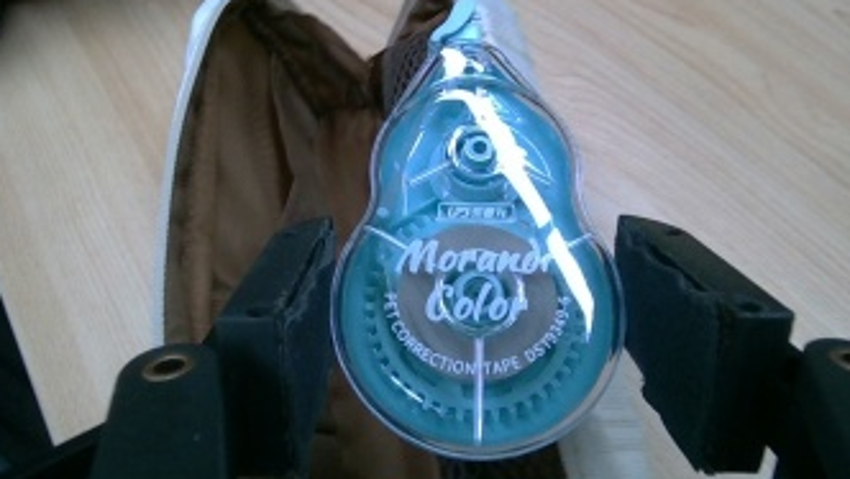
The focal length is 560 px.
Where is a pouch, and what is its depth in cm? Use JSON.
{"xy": [285, 101], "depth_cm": 22.6}
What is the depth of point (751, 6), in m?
0.296
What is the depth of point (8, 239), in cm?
26.5
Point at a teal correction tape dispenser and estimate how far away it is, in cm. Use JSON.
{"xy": [477, 303], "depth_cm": 7.9}
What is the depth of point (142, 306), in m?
0.245
